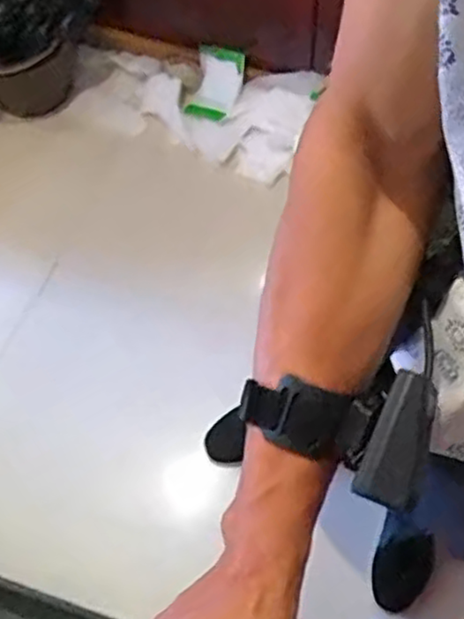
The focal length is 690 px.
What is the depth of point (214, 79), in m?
1.556
